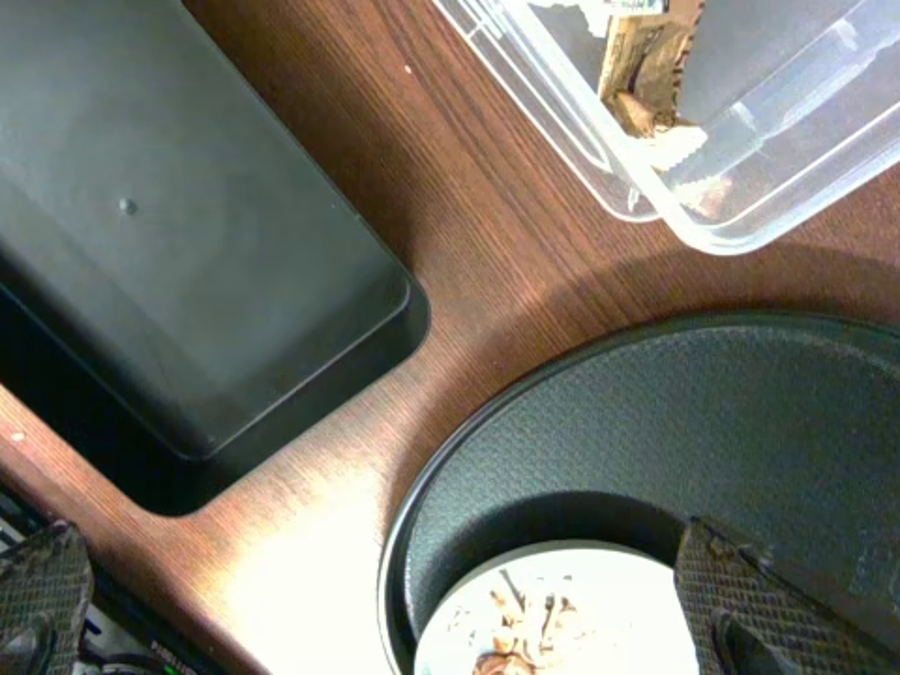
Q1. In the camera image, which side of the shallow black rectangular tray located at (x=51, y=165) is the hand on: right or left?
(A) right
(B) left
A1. (A)

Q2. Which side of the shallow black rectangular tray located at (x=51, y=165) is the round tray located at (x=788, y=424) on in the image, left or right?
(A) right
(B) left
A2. (A)

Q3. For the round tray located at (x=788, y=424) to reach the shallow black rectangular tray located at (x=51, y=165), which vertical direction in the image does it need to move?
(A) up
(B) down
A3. (A)

